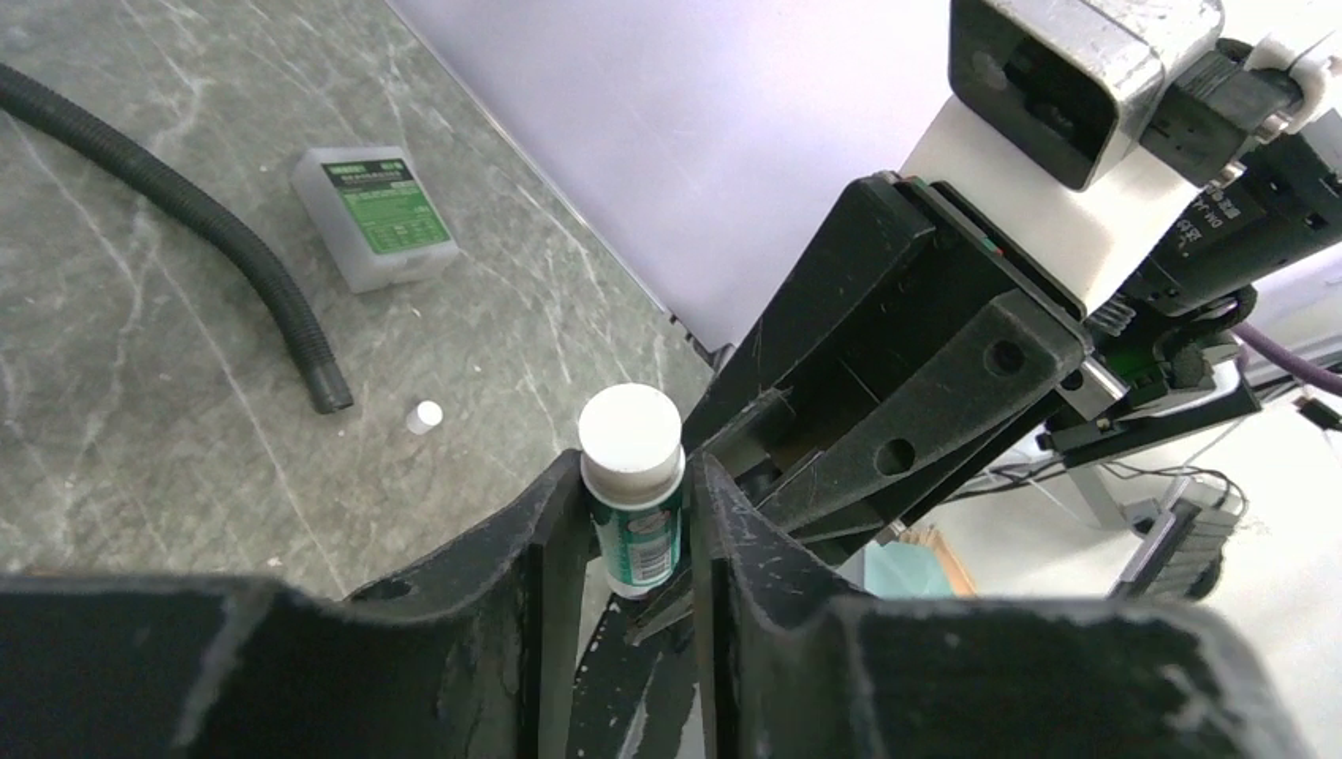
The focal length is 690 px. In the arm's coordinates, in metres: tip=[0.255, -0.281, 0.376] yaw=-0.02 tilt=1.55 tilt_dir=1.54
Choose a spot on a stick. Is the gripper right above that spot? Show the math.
Stick: pixel (630, 435)
Spot straight below the gripper: (207, 717)
Gap right in the image ≈ -0.018 m (as if seen from straight overhead; perspective puts the point's pixel right of the landing spot)
Gap up in the image ≈ -0.009 m (as if seen from straight overhead; perspective puts the point's pixel above the landing spot)
Image right, in the arm's axes = (cos(yaw), sin(yaw)) = (cos(-0.02), sin(-0.02)) = (1.000, -0.020)
Image up, in the arm's axes = (-sin(yaw), cos(yaw)) = (0.020, 1.000)
Move = gap right × image right + gap up × image up = -0.018 × (1.000, -0.020) + (-0.009) × (0.020, 1.000) = (-0.018, -0.009) m
New position = tip + move = (0.255, -0.281) + (-0.018, -0.009) = (0.237, -0.290) m
Length of the move = √((-0.018)² + (-0.009)²) = 0.02012 m
Lined up (within 0.02 m)? 0.02012 ≥ 0.02, so no
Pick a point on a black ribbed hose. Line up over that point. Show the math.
Black ribbed hose: pixel (220, 226)
Spot straight below the gripper: (207, 717)
Gap right in the image ≈ -0.112 m
Gap up in the image ≈ 0.279 m
Image right, in the arm's axes = (cos(yaw), sin(yaw)) = (cos(-0.02), sin(-0.02)) = (1.000, -0.020)
Image up, in the arm's axes = (-sin(yaw), cos(yaw)) = (0.020, 1.000)
Move = gap right × image right + gap up × image up = -0.112 × (1.000, -0.020) + 0.279 × (0.020, 1.000) = (-0.106, 0.281) m
New position = tip + move = (0.255, -0.281) + (-0.106, 0.281) = (0.149, 0.000) m
Length of the move = √((-0.106)² + 0.281²) = 0.300 m
Already lined up (within 0.02 m)? 0.300 ≥ 0.02, so no
